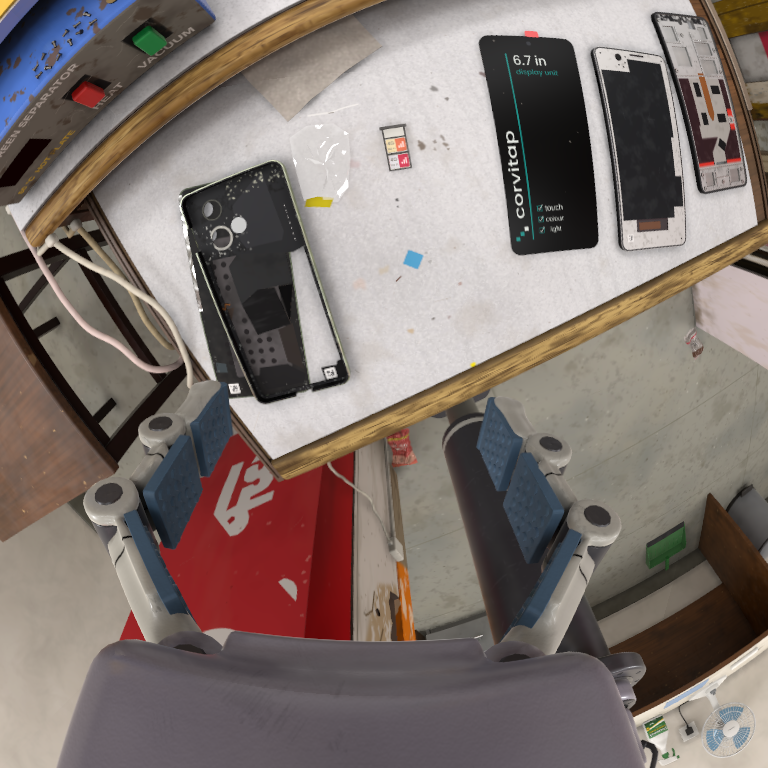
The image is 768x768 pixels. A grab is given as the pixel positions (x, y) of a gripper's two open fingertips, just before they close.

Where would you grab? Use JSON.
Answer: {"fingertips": [[217, 343], [248, 324]]}

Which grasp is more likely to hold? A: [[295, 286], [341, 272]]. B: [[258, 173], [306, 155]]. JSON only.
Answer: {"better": "A", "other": "finger_hits_object"}

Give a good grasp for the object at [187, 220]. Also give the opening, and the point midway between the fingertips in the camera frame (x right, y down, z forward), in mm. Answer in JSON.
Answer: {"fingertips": [[298, 279], [335, 268]], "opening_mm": 27, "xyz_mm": [-46, -74, 259]}

